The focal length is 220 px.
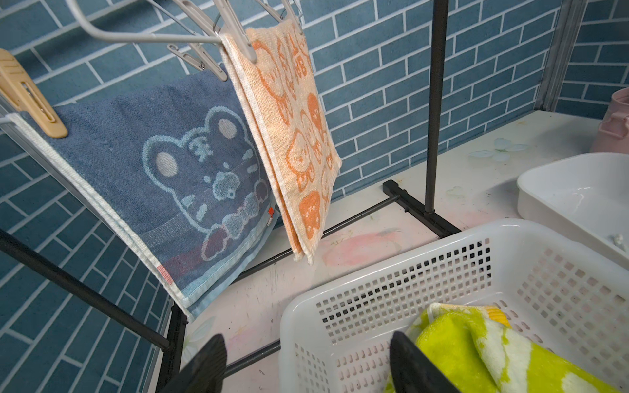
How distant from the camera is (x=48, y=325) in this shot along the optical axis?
0.343 meters

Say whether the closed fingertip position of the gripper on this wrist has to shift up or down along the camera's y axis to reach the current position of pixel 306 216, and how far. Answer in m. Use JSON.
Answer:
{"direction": "up", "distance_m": 0.043}

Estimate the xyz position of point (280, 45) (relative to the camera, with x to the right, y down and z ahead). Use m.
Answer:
(-0.030, -0.169, 0.241)

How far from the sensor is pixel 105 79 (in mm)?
415

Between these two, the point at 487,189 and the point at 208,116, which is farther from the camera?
the point at 487,189

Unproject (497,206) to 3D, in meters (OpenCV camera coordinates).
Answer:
(0.370, -0.007, 0.429)

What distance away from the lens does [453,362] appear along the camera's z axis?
0.786 ft

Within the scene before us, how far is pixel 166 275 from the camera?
249 millimetres

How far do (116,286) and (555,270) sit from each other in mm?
727

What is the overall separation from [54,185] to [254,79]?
0.503m

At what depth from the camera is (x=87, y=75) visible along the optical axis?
1.336 ft

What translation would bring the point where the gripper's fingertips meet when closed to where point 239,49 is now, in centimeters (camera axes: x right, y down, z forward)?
(-5.6, -17.3, 8.5)

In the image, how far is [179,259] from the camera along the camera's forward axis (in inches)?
10.20

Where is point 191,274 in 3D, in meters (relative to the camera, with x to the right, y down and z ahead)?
(-0.142, 0.074, 0.271)

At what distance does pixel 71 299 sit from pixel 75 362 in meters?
0.097

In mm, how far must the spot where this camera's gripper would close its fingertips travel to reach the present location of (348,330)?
258

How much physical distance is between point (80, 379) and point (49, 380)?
0.041 m

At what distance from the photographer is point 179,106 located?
10.47 inches

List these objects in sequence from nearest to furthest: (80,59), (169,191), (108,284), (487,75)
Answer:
(169,191)
(80,59)
(108,284)
(487,75)

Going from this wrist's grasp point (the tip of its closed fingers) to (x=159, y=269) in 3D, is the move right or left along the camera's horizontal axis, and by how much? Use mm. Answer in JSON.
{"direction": "left", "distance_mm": 164}

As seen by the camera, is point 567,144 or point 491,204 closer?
point 491,204

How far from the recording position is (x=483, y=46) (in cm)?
54.8

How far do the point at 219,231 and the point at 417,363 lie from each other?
0.912ft

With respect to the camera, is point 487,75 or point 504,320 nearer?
point 504,320

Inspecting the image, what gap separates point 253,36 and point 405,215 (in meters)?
0.421

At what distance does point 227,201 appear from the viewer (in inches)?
12.27

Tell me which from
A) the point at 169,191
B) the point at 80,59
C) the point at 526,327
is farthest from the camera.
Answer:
the point at 80,59
